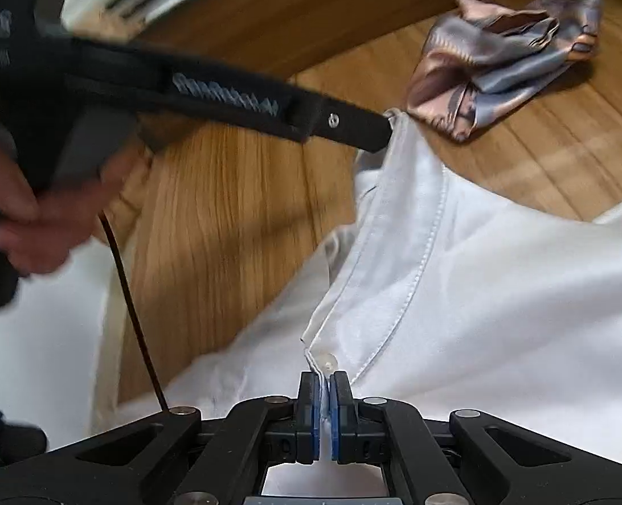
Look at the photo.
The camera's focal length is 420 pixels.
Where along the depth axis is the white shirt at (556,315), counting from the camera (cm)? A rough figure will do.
14 centimeters
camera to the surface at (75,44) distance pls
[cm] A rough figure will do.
10 centimeters
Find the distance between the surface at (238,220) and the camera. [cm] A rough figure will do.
33 centimeters
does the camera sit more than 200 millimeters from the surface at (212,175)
yes
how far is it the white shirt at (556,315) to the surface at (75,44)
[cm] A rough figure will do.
19 centimeters
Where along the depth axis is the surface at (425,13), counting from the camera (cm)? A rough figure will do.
38 centimeters
